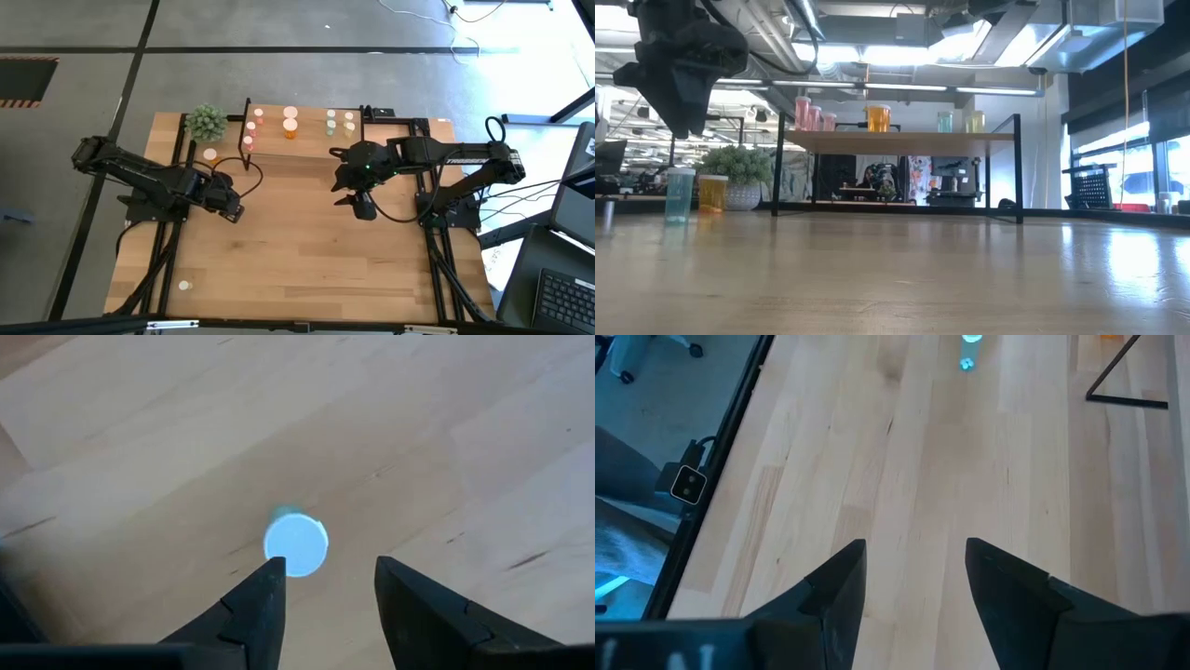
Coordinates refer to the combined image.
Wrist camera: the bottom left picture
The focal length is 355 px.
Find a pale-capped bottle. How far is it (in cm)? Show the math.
Position in the image: (296, 542)
Opposite edges: (266, 529), (326, 559)
Span in the image = √((326 − 266)² + (559 − 529)²) = 67 px
True span ≈ 2.8 cm
Distance = focal length × true span / span in the image = 355 × 2.8 / 67 = 14.8 cm
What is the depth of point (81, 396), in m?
0.19
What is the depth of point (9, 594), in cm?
18.1
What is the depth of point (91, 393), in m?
0.19
